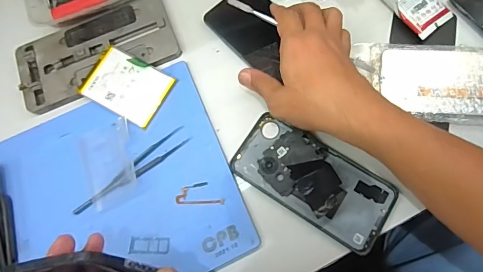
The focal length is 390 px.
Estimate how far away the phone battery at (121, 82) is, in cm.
43.3
